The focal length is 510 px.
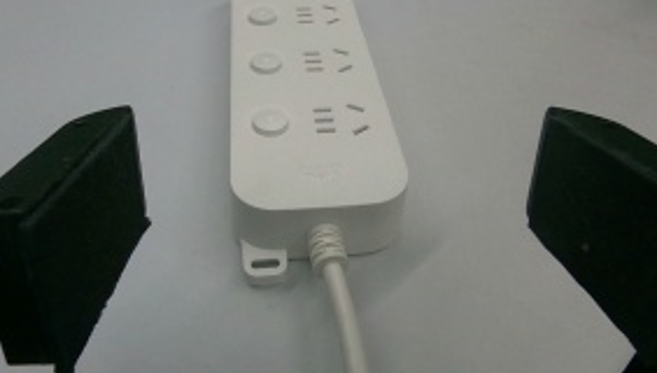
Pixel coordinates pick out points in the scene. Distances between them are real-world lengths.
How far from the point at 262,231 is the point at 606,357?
12.6 centimetres

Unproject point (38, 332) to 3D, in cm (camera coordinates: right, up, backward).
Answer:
(-4.2, -2.1, -7.1)

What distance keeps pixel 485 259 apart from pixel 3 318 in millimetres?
172

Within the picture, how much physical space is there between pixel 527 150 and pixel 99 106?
0.22 metres

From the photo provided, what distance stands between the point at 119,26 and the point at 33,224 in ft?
0.92

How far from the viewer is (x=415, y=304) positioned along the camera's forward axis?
19.1cm

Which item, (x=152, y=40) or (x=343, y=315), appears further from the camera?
(x=152, y=40)

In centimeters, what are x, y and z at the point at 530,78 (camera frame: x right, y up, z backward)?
(11.2, 6.1, -28.5)

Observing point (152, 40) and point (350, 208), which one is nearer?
point (350, 208)

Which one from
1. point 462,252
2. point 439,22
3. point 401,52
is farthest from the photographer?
point 439,22

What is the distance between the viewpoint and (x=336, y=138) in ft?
0.67

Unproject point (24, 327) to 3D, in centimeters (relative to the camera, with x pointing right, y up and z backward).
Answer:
(-4.3, -2.0, -7.1)

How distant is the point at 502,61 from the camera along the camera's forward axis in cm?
29.4

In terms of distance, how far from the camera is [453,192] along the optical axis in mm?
227

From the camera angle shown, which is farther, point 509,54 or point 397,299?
point 509,54

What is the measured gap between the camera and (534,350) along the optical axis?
0.592 feet

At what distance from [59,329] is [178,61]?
0.24 m

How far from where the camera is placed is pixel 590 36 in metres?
0.32

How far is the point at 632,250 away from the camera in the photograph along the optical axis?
82 millimetres

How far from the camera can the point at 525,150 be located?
24.6 centimetres

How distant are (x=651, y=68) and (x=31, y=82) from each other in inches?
13.85

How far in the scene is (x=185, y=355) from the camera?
174 mm

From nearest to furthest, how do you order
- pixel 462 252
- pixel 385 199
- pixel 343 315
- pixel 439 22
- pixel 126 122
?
pixel 126 122 → pixel 343 315 → pixel 385 199 → pixel 462 252 → pixel 439 22
